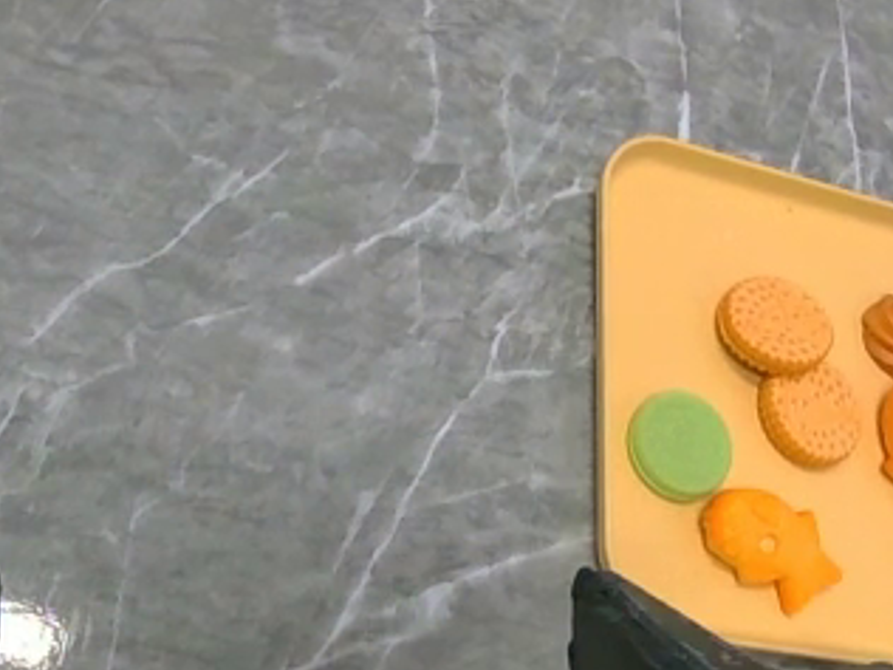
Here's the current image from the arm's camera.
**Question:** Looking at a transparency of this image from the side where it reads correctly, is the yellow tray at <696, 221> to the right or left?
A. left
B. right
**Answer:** B

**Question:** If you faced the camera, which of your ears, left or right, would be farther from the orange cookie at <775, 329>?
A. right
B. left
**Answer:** A

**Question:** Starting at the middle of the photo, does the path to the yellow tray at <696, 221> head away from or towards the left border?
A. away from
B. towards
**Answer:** A

